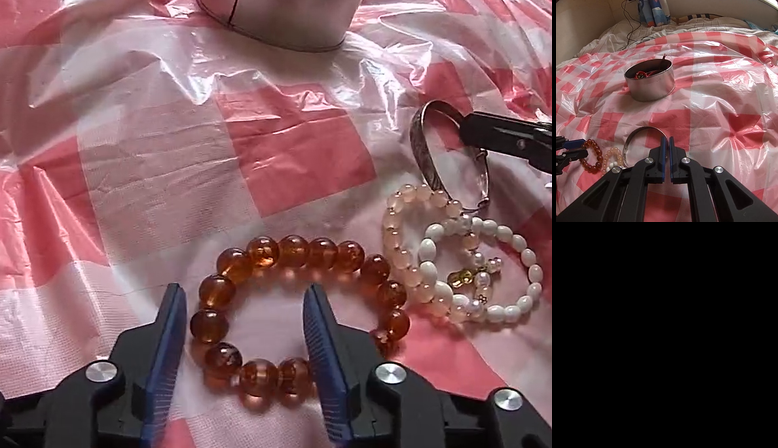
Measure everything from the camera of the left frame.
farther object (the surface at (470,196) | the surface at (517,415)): The surface at (470,196)
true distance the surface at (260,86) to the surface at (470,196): 11.7 centimetres
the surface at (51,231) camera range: 11.7 centimetres
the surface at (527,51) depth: 31.5 centimetres
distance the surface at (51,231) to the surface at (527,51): 41.6 centimetres
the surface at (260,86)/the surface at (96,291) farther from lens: The surface at (260,86)
